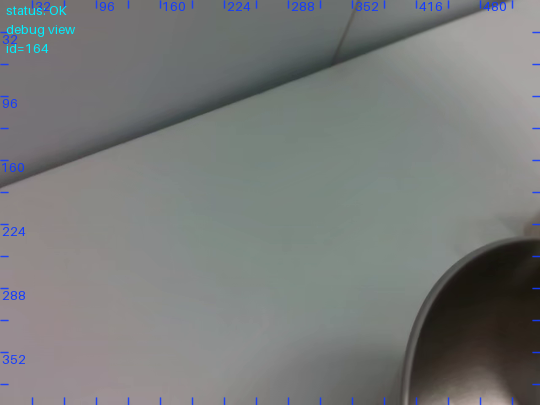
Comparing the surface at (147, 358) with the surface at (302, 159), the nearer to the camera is the surface at (147, 358).
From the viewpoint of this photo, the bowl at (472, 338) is 266 mm away.
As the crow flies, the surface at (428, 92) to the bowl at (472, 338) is 263 mm.
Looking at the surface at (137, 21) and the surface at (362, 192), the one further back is the surface at (362, 192).
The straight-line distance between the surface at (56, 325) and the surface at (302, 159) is 198 mm.
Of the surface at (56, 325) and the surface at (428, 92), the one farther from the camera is the surface at (428, 92).
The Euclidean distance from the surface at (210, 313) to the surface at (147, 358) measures 41 mm.
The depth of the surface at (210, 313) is 280 mm.
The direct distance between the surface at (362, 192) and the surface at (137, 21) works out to 185 mm.
